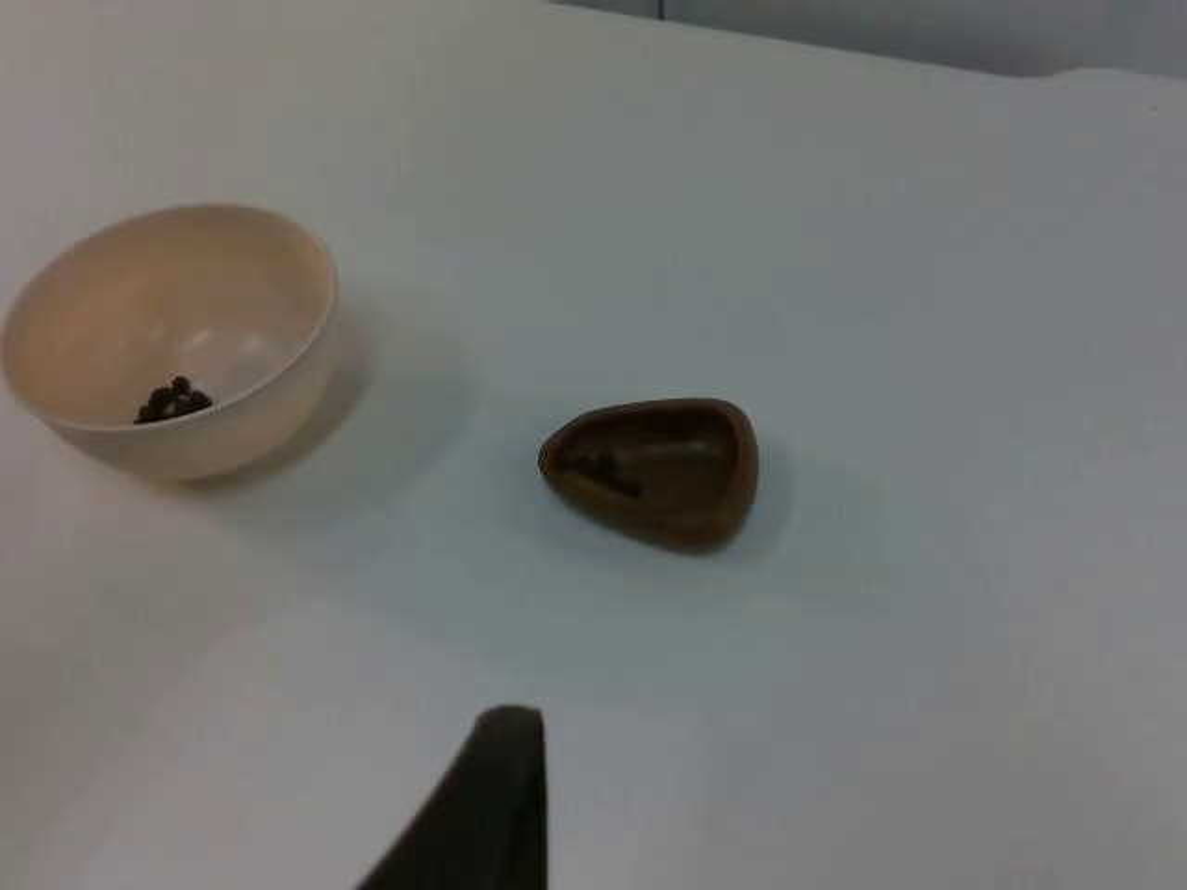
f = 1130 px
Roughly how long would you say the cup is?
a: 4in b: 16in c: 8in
a
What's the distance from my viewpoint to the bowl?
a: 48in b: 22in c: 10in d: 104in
b
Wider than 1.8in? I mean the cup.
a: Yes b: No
a
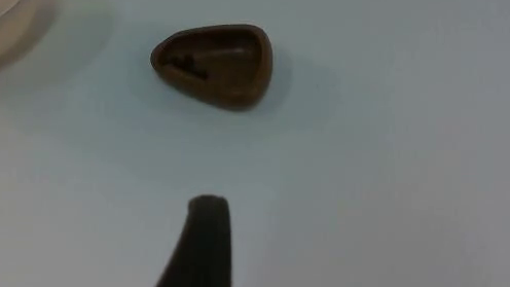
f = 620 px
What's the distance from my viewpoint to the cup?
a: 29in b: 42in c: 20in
c
